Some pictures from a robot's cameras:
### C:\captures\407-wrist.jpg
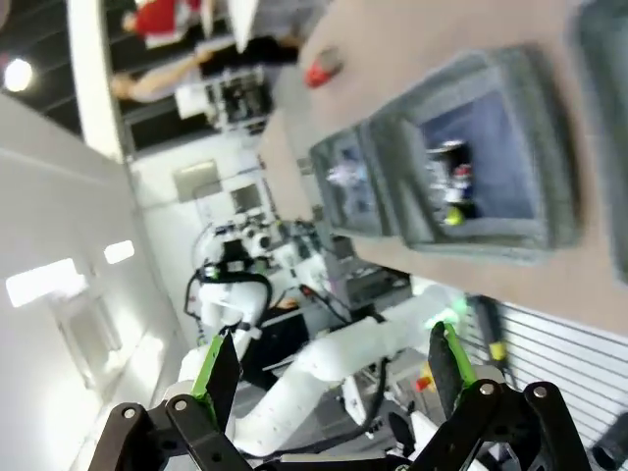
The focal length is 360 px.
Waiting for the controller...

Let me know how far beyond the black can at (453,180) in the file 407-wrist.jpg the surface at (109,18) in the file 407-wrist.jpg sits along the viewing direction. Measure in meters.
approximately 3.68 metres
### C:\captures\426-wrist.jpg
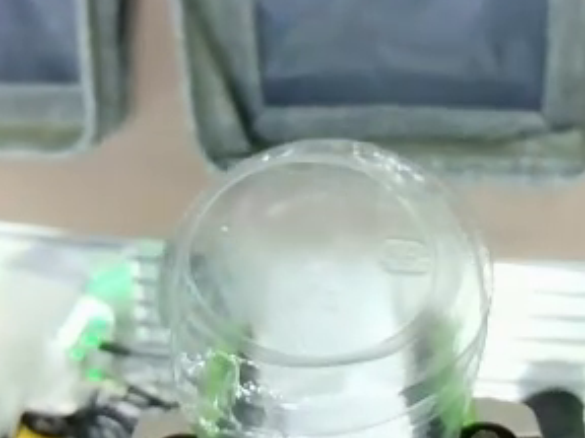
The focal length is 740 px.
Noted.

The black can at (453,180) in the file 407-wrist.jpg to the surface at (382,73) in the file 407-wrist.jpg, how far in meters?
approximately 0.26 metres
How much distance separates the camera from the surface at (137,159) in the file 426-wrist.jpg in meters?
approximately 0.61 metres
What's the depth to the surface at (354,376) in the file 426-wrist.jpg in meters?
approximately 0.10 metres
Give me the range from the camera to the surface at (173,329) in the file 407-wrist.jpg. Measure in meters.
approximately 5.22 metres
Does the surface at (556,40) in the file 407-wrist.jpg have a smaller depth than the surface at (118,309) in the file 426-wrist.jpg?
yes
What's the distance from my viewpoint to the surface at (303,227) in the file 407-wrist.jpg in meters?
approximately 2.07 metres
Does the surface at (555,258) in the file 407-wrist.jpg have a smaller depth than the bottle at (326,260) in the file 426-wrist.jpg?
no
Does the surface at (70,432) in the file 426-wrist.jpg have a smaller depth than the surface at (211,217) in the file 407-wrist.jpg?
yes
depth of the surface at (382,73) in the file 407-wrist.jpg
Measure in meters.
approximately 0.58 metres
